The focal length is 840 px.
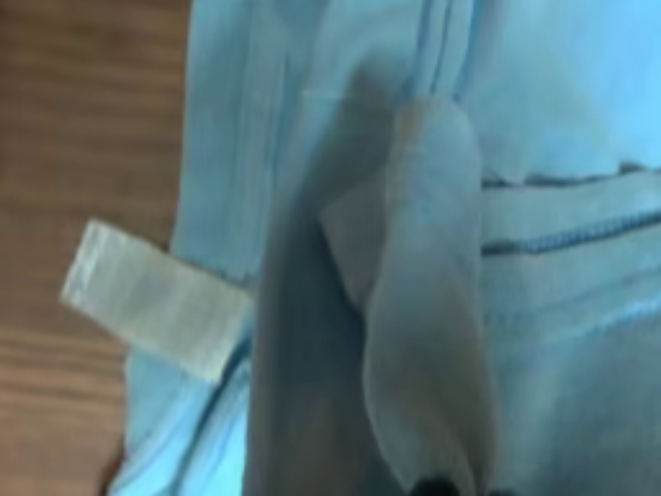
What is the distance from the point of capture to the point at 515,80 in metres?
0.201

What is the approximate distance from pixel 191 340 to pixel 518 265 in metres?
0.091

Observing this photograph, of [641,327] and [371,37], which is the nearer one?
[371,37]

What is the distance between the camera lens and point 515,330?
0.726 feet

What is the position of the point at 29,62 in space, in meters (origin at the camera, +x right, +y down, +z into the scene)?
(-0.071, -0.045, 0.214)

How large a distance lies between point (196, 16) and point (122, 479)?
0.138 meters

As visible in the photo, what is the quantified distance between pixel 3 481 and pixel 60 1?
14.9cm

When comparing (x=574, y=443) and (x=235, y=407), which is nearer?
(x=574, y=443)

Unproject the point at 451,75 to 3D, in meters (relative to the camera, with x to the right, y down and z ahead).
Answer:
(0.030, -0.042, 0.199)

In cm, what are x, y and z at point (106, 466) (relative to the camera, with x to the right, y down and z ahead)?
(-6.6, 6.6, 26.8)

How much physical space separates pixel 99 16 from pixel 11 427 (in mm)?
127

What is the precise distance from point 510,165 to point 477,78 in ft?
0.080

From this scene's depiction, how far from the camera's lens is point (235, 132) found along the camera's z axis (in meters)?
0.215

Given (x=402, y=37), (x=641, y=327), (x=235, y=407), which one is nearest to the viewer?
(x=402, y=37)

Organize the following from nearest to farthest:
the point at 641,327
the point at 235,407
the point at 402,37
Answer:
the point at 402,37 → the point at 641,327 → the point at 235,407

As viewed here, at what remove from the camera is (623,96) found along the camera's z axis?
0.661 feet

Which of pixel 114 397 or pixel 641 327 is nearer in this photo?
pixel 641 327

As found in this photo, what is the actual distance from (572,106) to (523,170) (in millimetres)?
20

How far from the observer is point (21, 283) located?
242 mm

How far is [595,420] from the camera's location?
22.0 cm

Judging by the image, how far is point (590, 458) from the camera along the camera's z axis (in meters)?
0.219

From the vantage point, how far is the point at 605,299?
219 mm

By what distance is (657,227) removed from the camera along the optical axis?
0.698 feet
